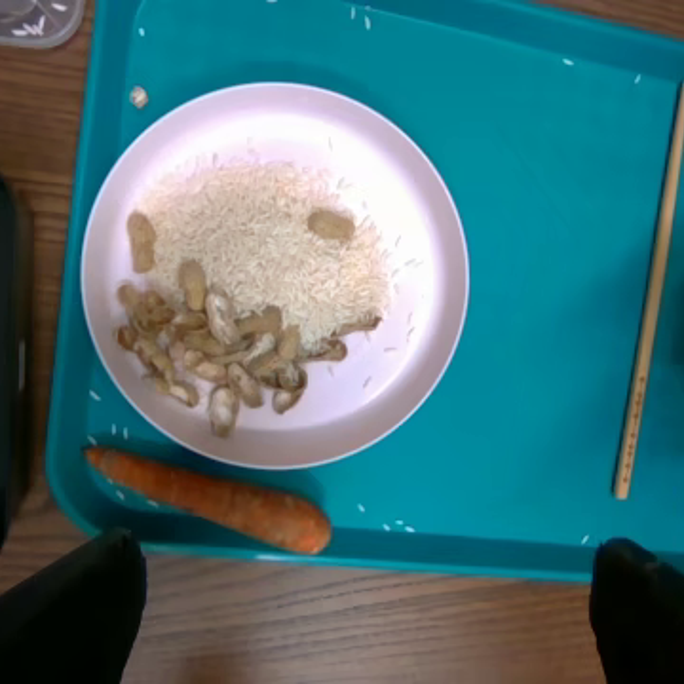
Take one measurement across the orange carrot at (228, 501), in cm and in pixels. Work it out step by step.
Physical span ≈ 12.6 cm
Edges: (86, 454), (330, 535)
Apparent span = √((330 - 86)² + (535 - 454)²) = 257 px
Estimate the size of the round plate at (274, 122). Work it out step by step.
Physical span ≈ 18.7 cm
Edges: (82, 276), (468, 276)
Apparent span = 468 - 82 = 386 px
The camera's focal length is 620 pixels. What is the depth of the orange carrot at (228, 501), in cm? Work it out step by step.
Distance from the camera = focal length × physical span / apparent span = 620 × 12.6 / 257 = 30.4 cm
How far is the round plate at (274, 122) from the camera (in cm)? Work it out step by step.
Distance from the camera = focal length × physical span / apparent span = 620 × 18.7 / 386 = 30.0 cm
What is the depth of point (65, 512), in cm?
29.3
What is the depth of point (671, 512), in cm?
37.3
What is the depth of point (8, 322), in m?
0.285
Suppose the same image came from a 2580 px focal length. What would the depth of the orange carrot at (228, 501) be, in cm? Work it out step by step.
Distance from the camera = focal length × physical span / apparent span = 2580 × 12.6 / 257 = 126.5 cm
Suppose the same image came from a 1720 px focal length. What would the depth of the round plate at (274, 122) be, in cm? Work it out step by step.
Distance from the camera = focal length × physical span / apparent span = 1720 × 18.7 / 386 = 83.3 cm
